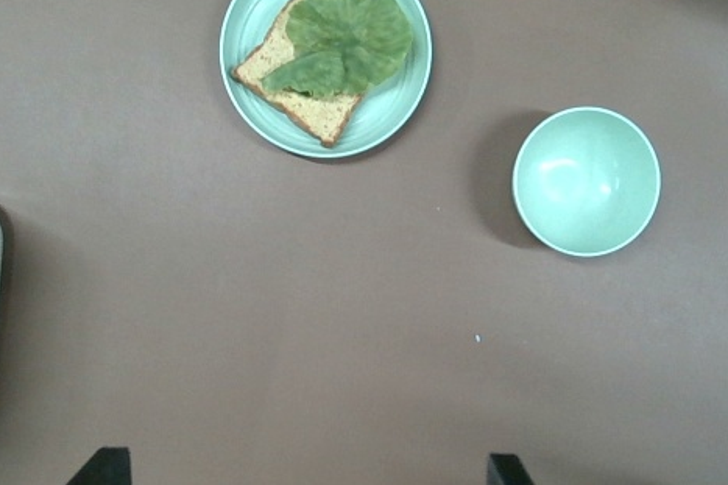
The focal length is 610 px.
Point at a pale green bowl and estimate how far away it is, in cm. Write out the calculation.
Position in the image: (586, 173)
Endpoints: (534, 129), (638, 233)
Size in the image = √((638 - 534)² + (233 - 129)²) = 147 px
True size ≈ 13.6 cm
Distance from the camera = focal length × true size / size in the image = 610 × 13.6 / 147 = 56.4 cm
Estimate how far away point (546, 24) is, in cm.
59.1
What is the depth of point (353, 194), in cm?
59.5
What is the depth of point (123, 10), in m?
0.585
